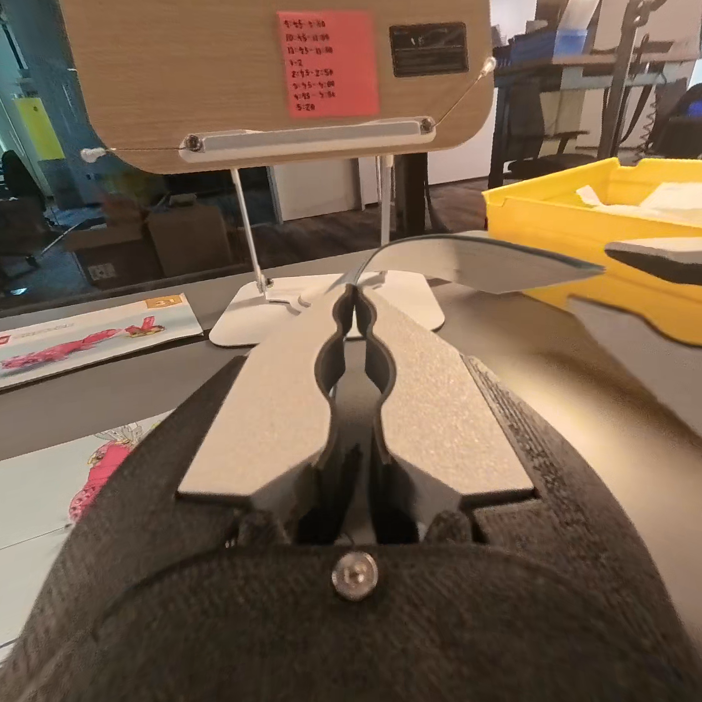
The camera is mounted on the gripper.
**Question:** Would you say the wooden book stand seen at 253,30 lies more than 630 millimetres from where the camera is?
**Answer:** no

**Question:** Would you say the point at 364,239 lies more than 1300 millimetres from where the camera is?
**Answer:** yes

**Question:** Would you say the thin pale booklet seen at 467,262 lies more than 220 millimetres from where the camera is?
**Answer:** no

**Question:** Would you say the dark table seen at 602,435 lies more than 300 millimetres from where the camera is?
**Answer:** no

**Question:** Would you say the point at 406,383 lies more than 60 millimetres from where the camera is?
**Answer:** yes

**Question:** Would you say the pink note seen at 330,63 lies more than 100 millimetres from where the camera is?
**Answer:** yes

